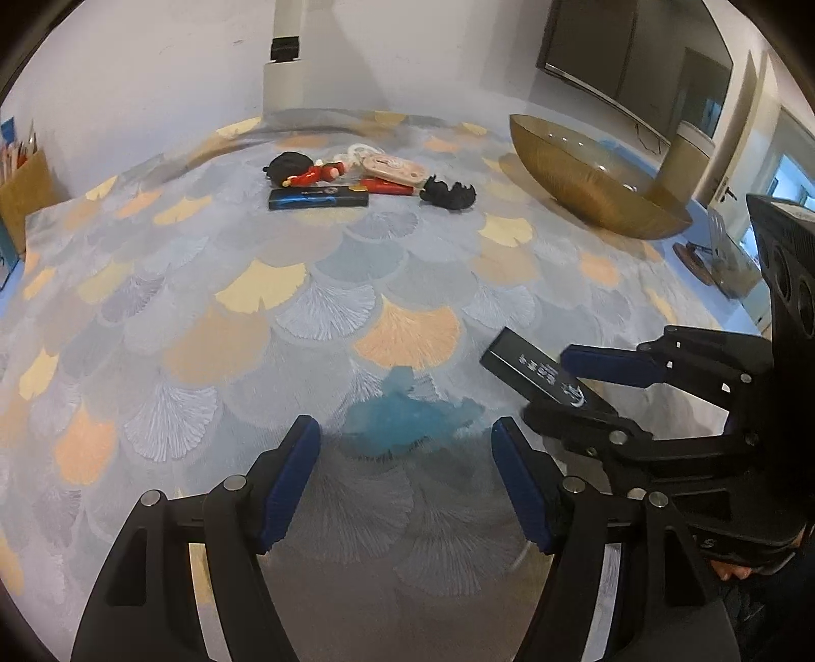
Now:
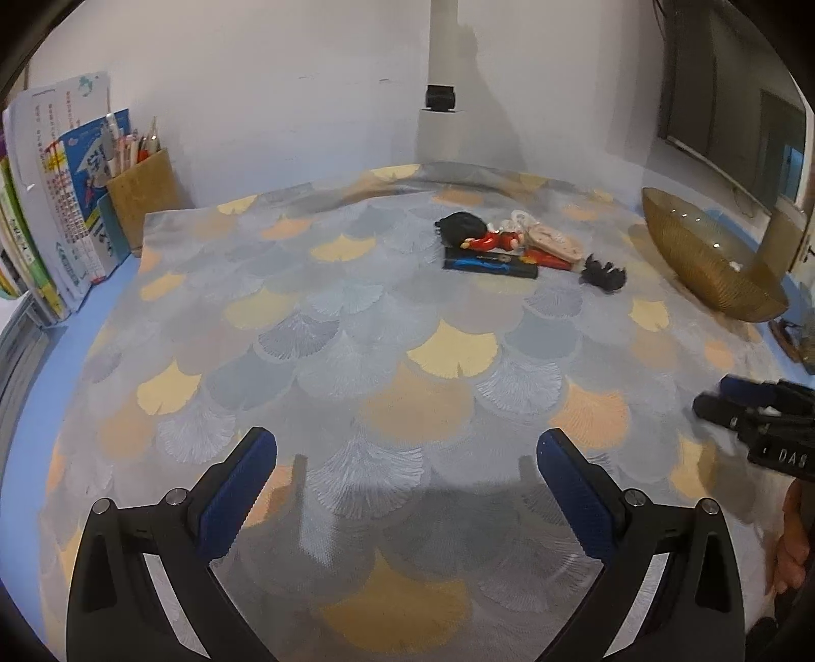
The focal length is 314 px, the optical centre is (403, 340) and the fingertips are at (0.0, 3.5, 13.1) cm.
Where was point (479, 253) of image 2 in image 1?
[304, 189]
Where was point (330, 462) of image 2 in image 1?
[142, 410]
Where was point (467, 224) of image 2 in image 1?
[289, 162]
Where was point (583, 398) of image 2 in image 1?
[400, 317]
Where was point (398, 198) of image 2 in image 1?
[240, 152]
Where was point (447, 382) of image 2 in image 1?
[247, 317]
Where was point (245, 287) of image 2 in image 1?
[97, 264]
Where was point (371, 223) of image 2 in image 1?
[210, 181]
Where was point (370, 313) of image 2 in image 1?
[191, 265]
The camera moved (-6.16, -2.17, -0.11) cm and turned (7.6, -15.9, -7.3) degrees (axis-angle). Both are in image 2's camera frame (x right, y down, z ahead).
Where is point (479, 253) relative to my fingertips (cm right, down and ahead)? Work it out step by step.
Match in image 1: (304, 189)
Lens distortion: too large to triangulate
Estimated depth ~ 24.4 cm
Right of the camera ~ 6.2 cm
Down from the camera ~ -7.1 cm
From the fingertips = (right, down, depth) - fingertips = (6.2, -7.1, 24.4) - (0.0, 3.5, 13.1) = (6.2, -10.6, 11.3) cm
Between the fingers? no
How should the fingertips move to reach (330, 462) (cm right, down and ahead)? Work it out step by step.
Match in image 1: (142, 410)
Lens distortion: too large to triangulate
Estimated depth ~ 13.7 cm
Right of the camera ~ -3.4 cm
Down from the camera ~ 5.7 cm
From the fingertips = (right, down, depth) - fingertips = (-3.4, 5.7, 13.7) - (0.0, 3.5, 13.1) = (-3.4, 2.2, 0.6) cm
Between the fingers? no
